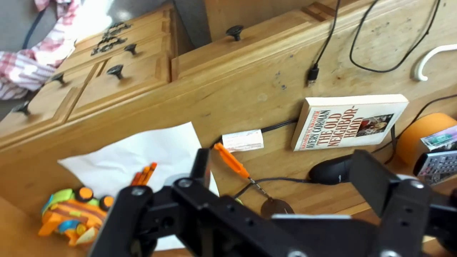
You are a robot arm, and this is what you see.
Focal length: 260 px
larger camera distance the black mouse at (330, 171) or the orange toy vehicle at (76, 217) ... black mouse
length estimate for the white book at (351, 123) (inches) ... 7.1
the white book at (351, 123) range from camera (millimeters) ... 443
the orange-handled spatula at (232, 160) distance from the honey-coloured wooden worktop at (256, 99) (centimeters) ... 11.7
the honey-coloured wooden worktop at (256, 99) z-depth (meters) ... 0.411
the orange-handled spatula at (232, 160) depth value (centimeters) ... 45.6
